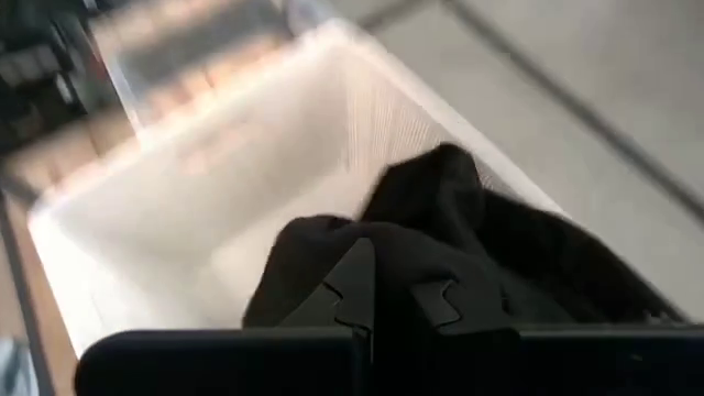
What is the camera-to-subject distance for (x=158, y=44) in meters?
0.592

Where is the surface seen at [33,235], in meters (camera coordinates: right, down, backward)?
(-0.223, 0.028, -0.250)

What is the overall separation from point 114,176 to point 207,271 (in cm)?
19.6

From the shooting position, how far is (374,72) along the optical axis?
31.4 centimetres

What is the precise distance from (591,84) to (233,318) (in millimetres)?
1328

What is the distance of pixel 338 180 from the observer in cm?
48.4

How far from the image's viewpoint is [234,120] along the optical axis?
31.7 cm

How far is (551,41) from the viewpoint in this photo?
126.0 cm

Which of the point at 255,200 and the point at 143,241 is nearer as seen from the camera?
the point at 143,241

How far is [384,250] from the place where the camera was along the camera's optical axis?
9.3 centimetres

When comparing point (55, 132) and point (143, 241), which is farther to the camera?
point (55, 132)

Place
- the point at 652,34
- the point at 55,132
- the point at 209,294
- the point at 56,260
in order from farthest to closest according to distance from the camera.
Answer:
the point at 652,34, the point at 55,132, the point at 209,294, the point at 56,260

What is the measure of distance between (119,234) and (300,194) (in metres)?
0.216

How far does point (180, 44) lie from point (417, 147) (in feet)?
1.578

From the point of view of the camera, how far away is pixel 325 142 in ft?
1.368

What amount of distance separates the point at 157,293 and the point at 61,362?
0.650 ft

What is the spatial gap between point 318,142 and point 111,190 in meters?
0.207

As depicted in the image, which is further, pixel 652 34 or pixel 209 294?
pixel 652 34

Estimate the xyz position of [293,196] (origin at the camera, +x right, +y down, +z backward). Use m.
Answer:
(-0.075, 0.000, -0.472)

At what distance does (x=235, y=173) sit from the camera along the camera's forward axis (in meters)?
0.362

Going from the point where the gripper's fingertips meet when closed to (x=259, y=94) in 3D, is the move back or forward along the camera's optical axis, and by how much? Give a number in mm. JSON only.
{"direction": "forward", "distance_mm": 202}

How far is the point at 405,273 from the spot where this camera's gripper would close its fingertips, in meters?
0.031

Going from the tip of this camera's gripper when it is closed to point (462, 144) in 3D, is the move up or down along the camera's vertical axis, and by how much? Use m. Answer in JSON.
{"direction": "up", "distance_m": 0.059}

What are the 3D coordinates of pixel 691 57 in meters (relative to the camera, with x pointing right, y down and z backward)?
(1.174, -0.476, -1.218)

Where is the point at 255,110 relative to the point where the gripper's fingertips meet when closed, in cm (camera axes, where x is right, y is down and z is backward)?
(-9.5, -9.6, -21.3)

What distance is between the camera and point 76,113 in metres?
0.534

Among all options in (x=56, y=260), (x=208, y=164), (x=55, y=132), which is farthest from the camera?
(x=55, y=132)
